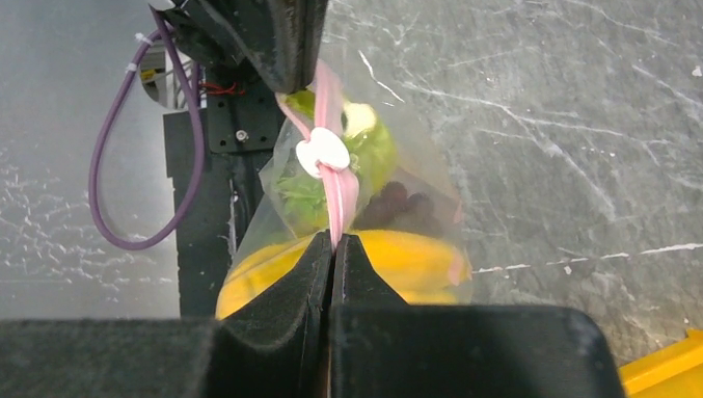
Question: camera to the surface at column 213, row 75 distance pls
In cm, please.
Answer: 44.4 cm

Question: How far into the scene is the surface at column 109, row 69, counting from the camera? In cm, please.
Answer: 46.0 cm

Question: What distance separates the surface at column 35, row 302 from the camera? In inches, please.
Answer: 16.9 in

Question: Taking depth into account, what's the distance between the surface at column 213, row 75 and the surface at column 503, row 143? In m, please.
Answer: 0.299 m

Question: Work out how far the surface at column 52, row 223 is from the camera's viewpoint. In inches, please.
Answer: 17.3 in

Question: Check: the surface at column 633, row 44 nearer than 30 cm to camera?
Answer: nope

